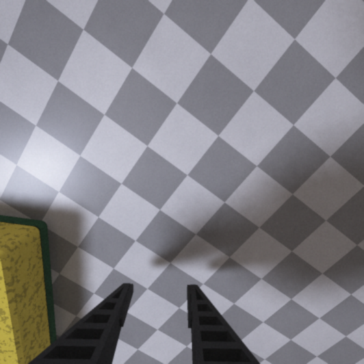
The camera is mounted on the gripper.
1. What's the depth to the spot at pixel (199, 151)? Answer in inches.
4.4 in from the camera.
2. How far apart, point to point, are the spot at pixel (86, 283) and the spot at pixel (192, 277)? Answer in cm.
It comes to 7.0 cm.
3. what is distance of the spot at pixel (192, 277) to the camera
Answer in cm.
It's 13.7 cm away.
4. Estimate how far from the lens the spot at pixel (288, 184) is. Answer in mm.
Looks like 115 mm.
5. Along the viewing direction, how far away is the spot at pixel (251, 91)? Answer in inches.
4.0 in, roughly.
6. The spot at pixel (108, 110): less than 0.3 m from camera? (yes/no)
yes
